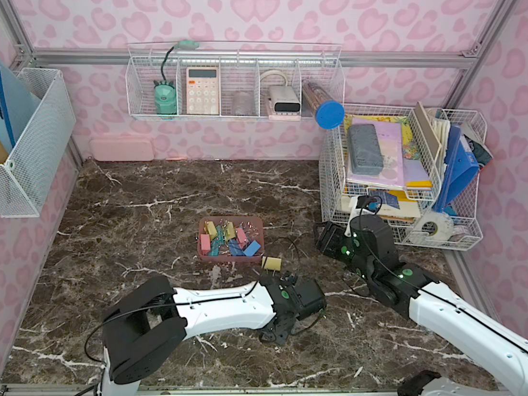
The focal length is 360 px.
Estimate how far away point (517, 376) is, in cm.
43.3
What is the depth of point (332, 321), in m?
0.879
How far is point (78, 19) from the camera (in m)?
0.904
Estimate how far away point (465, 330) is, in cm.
49.4
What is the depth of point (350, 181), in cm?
88.9
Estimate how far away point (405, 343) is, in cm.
84.8
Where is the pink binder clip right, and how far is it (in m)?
(243, 242), 0.973 m
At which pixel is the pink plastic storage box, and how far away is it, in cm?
(202, 257), 98.5 cm
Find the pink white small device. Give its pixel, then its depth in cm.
(284, 103), 91.7 cm
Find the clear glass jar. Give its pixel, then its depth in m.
(242, 101), 0.983 m
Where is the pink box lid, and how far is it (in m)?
(101, 150), 1.206 m
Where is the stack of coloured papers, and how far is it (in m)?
(403, 166), 0.907 m
